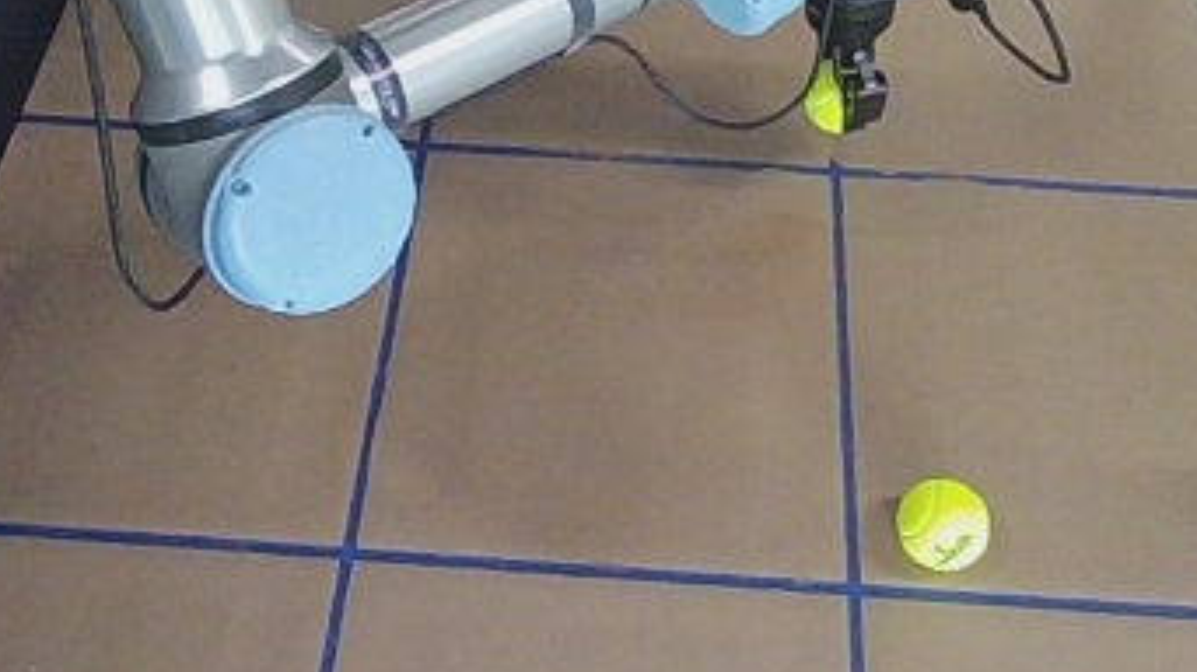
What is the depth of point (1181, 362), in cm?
112.1
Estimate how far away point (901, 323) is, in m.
1.145
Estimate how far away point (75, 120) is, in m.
1.270
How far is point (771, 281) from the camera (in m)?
1.170
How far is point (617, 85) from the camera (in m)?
1.301
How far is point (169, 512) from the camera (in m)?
1.044
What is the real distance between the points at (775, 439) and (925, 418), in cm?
13.0
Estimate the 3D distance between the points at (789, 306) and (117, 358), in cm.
59.2
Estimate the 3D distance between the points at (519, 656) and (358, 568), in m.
0.145
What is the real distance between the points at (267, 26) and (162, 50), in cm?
5.4
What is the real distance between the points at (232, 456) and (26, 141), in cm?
41.4
